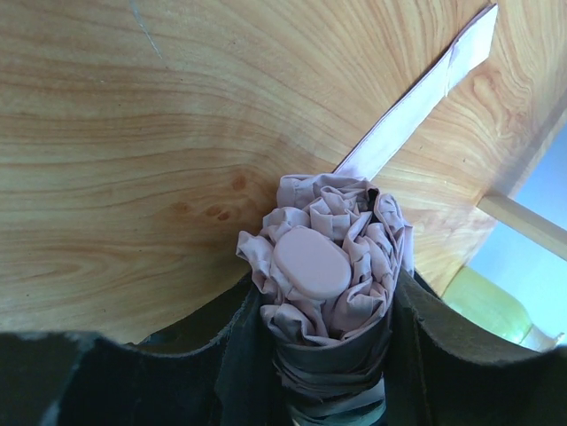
If you nudge a selection box from the pink closing strap at pixel [418, 98] to the pink end cap at pixel [310, 262] on this image using arrow keys, do you press left or right?
Left

Once the image is turned upside down by a half-turn rotation, is the pink closing strap at pixel [418, 98] on the right or left of the pink end cap at pixel [310, 262]?
Left

If a function returns true when its first argument is nearer the camera, does `check(the pink closing strap at pixel [418, 98], the pink end cap at pixel [310, 262])` return true?
No

